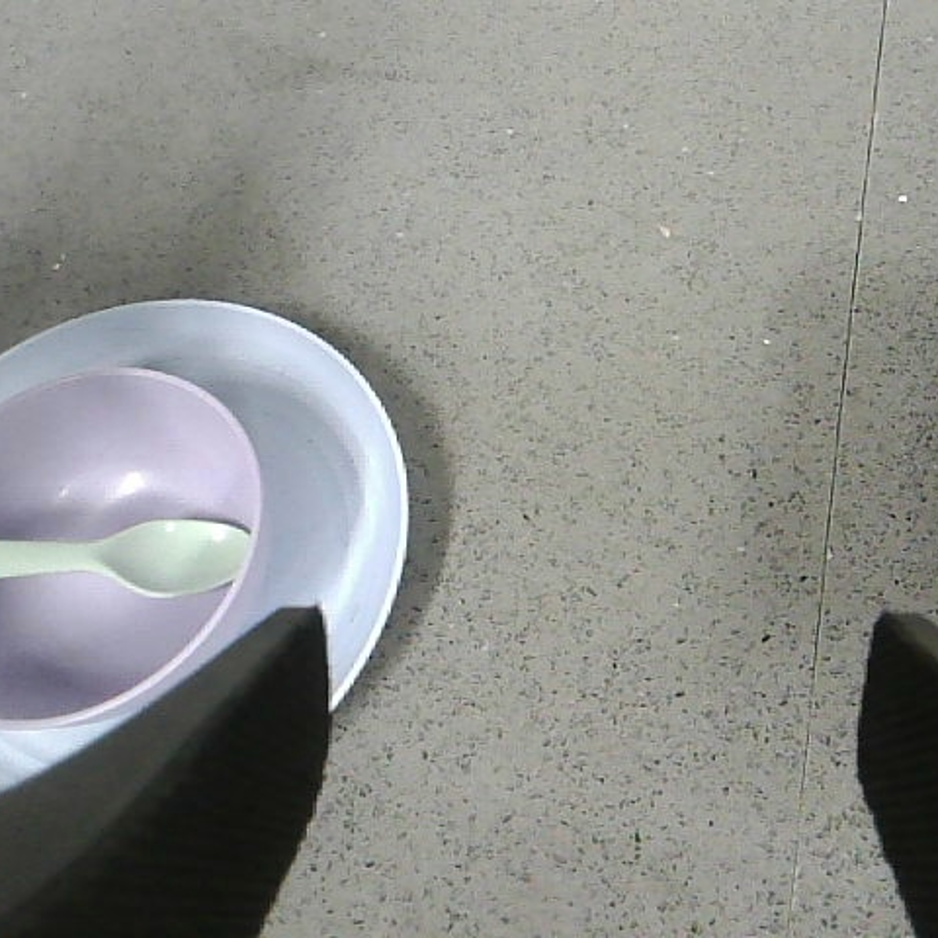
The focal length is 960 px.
<question>To grab the purple bowl, do I steer left or right?</question>
<answer>Left</answer>
<question>By how much should the gripper move forward to bring its tips level with the purple bowl?</question>
<answer>About 28.2 cm</answer>
